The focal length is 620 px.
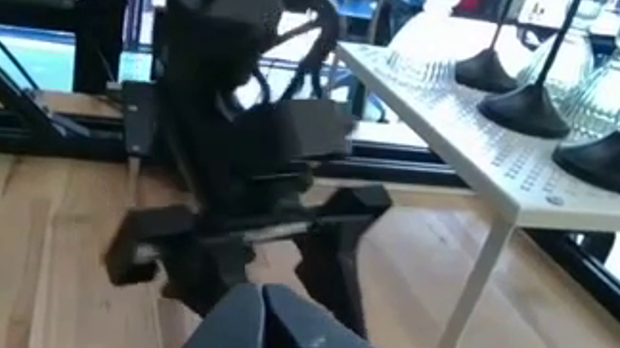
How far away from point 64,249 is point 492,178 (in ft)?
1.045

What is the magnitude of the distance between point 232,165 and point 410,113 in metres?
0.184

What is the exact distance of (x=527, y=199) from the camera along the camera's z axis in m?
0.372

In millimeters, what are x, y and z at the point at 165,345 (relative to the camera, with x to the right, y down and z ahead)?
(-98, 117, 408)

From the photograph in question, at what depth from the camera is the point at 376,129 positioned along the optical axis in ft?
2.679

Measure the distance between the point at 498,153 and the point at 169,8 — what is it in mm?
236

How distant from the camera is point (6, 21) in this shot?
35.15 inches

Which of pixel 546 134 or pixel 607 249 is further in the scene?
pixel 607 249

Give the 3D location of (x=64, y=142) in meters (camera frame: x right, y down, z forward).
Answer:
(-0.248, -0.032, 0.598)

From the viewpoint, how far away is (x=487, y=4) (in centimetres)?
239.8

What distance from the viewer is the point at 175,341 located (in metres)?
0.413

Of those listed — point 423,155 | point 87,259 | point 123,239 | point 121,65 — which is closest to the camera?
point 123,239

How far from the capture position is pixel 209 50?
0.338 m

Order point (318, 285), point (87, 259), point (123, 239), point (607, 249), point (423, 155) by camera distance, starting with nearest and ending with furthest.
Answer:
point (123, 239)
point (318, 285)
point (87, 259)
point (607, 249)
point (423, 155)

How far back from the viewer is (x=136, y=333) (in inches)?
16.14

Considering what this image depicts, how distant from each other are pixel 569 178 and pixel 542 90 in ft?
0.361

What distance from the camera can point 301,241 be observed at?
398 millimetres

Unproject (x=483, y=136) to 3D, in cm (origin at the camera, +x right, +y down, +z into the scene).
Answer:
(11.8, -2.6, 46.1)

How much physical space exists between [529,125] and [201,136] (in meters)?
0.255

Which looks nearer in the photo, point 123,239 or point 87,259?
point 123,239

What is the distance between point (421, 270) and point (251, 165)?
282 mm

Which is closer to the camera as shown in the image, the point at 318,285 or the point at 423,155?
the point at 318,285

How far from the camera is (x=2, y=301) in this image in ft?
1.314
